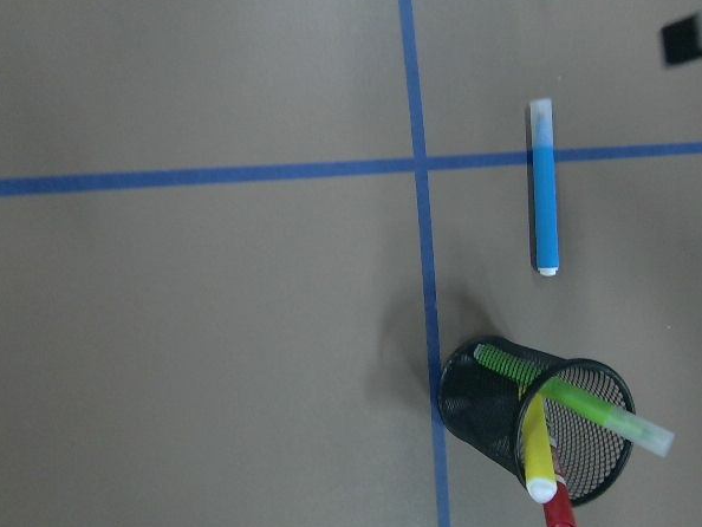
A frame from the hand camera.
**If you stretched a string from the point at (236, 72) straight to the point at (545, 373), how long would it be (mm)?**
261 mm

**the point at (301, 378) further than 300 mm from cam
True or false?**
true

**camera to the point at (616, 215) distance pls
I need it in mm.**
448 mm

**Distance from the point at (463, 102) to the point at (162, 142) (mm)?**
211 mm

**From the camera, how far is the point at (236, 72) (mm)?**
343 mm

